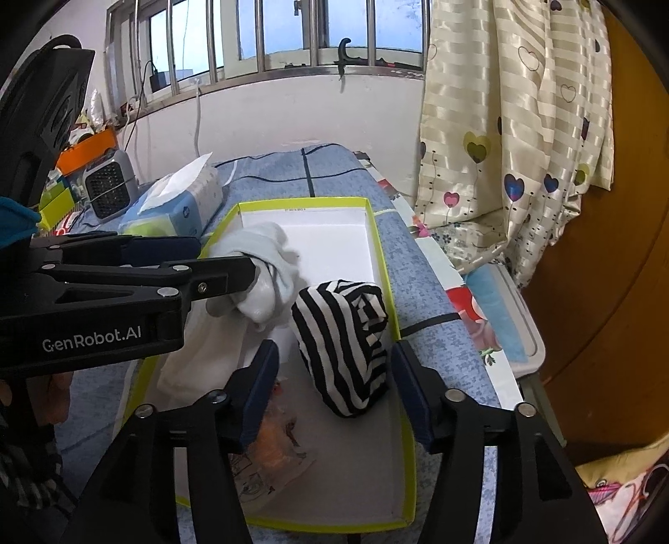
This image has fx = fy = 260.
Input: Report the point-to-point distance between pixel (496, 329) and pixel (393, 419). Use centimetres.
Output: 57.4
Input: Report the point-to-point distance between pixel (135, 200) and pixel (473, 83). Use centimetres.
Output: 72.5
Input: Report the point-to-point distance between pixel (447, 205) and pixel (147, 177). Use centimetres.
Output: 92.7
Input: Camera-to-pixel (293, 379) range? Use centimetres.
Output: 15.1
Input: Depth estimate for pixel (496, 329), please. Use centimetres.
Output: 55.2
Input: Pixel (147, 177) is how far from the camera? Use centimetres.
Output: 65.2
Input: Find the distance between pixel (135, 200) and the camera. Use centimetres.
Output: 37.1
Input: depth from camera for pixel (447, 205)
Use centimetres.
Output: 57.6
